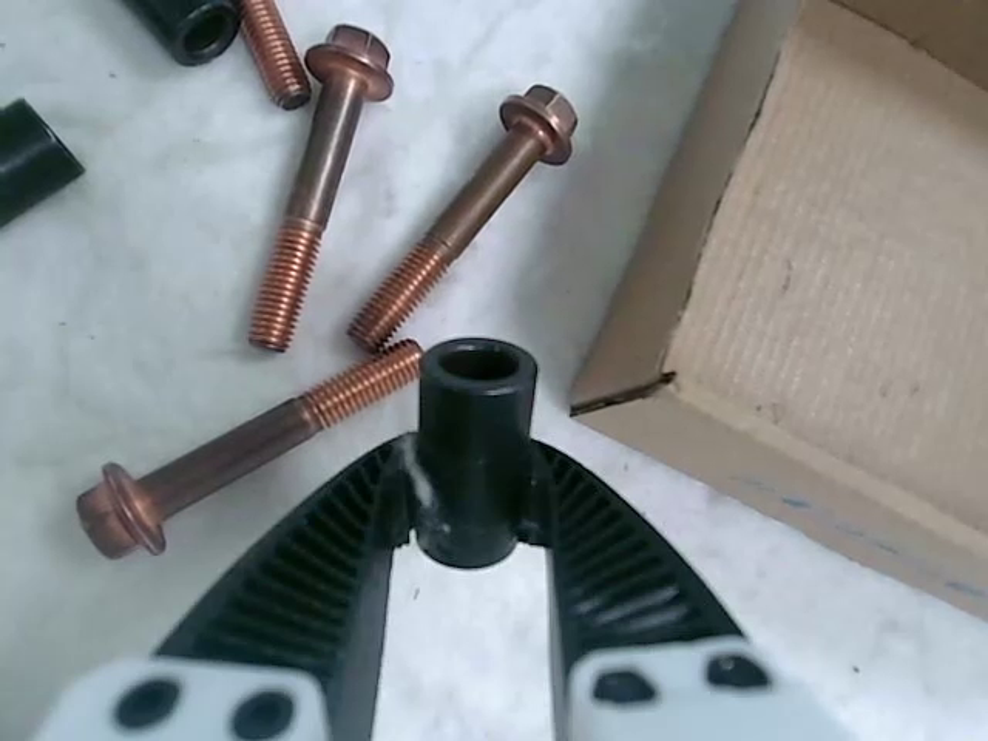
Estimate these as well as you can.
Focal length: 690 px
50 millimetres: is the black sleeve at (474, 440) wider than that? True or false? false
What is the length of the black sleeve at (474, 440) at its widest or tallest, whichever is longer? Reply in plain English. Around 43 millimetres, longest side.
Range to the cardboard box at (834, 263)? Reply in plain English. I'd estimate 215 millimetres.
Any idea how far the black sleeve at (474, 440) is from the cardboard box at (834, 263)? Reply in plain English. 151 millimetres or so.
